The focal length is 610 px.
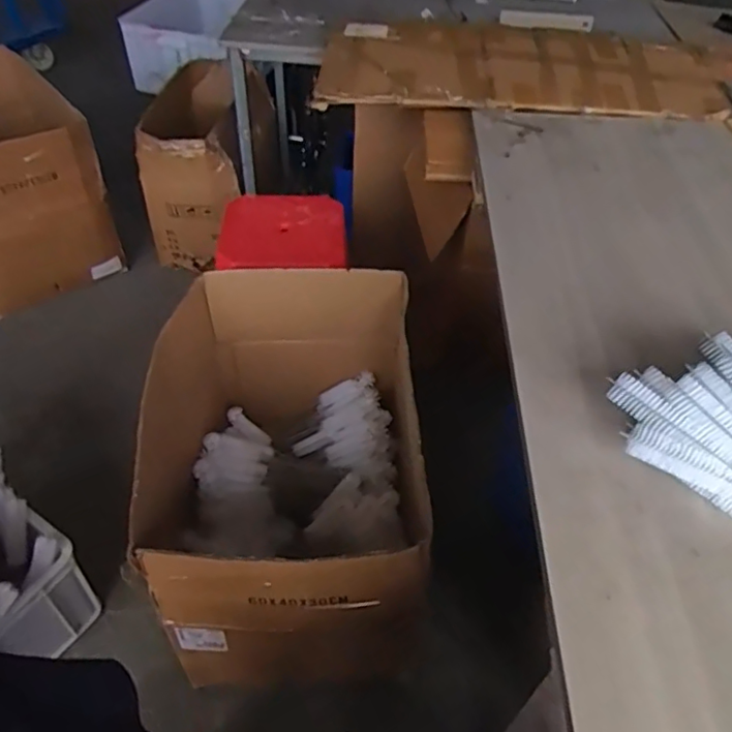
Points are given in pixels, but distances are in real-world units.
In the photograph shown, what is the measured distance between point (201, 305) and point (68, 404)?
619 mm

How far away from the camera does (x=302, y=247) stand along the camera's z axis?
1.376 m

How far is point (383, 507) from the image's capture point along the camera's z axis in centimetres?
116.0

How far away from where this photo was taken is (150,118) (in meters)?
1.978

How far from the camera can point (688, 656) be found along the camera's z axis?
0.515 m

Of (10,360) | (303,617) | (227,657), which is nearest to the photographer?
(303,617)

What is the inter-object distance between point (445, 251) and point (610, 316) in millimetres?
640

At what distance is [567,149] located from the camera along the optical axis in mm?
1138

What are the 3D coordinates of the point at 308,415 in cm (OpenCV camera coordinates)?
(-13.6, 11.6, 145.1)

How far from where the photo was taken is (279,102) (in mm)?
2010

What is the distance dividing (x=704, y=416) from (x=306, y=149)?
70.99 inches

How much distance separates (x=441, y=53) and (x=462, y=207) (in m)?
0.383

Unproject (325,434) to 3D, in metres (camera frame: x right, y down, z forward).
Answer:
(-0.090, 0.152, 1.356)

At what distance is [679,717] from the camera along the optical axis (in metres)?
0.483

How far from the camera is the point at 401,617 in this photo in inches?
45.24

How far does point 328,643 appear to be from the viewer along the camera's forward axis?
113.4 centimetres

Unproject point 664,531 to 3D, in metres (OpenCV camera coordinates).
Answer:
(0.288, 0.160, 0.593)

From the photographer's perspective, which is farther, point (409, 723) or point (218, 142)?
point (218, 142)

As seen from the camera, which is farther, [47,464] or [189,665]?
[47,464]

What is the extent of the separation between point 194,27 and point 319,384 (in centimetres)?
158.9

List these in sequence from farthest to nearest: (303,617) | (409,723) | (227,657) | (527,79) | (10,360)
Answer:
(10,360)
(527,79)
(409,723)
(227,657)
(303,617)

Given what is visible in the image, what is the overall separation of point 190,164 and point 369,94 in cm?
66.0
